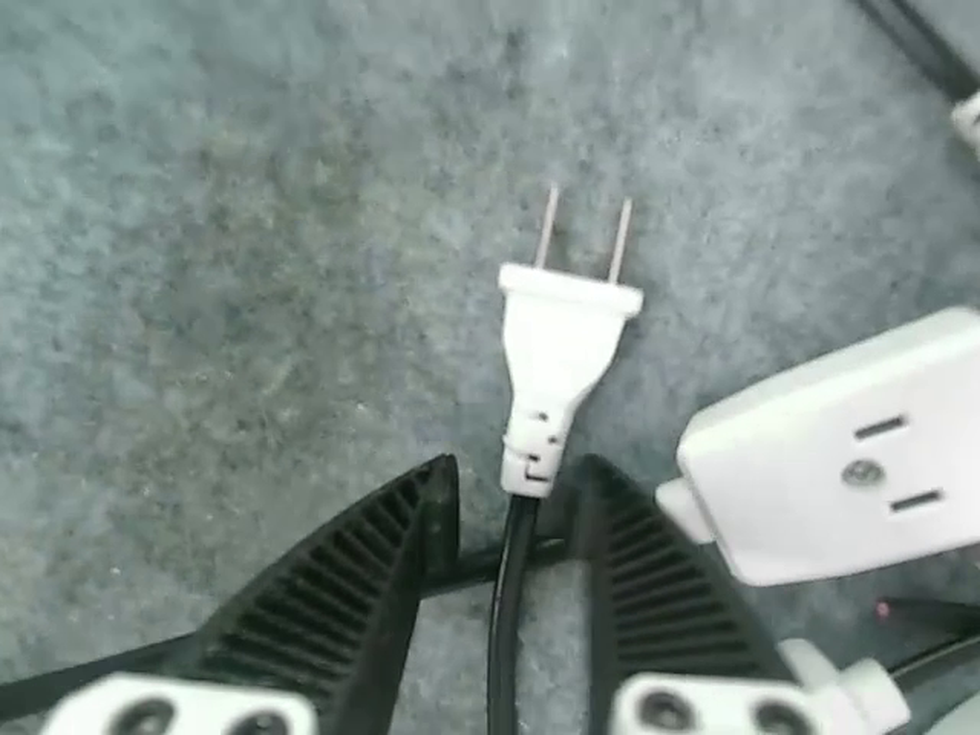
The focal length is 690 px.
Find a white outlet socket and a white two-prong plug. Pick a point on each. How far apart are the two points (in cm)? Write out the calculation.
White outlet socket: at (850, 454), depth ~ 10.3 cm
White two-prong plug: at (558, 329), depth ~ 11.5 cm
Offset across the image ~ 4.6 cm
Depth offset = 11.5 - 10.3 = 1.2 cm
Total distance = sqrt(offset across the image**2 + depth offset**2) = sqrt(4.6**2 + 1.2**2) = 4.8 cm
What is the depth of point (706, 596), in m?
0.093
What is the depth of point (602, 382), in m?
0.127
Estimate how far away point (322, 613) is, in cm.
9.0
